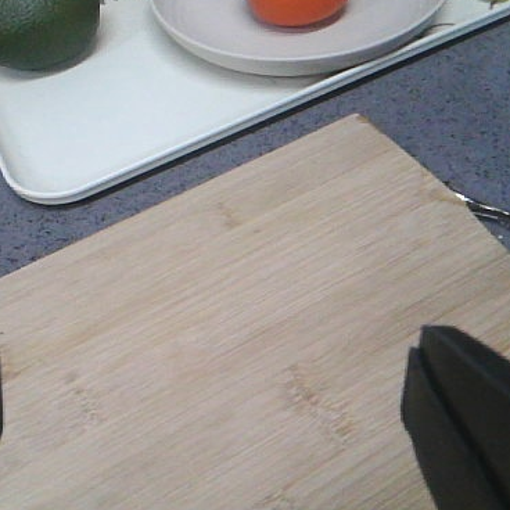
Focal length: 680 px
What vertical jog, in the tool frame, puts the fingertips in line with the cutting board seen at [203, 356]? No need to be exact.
down 3 inches
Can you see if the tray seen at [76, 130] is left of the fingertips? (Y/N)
Y
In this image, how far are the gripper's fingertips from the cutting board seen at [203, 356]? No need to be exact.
6 inches
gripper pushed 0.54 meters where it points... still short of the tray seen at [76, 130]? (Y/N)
N
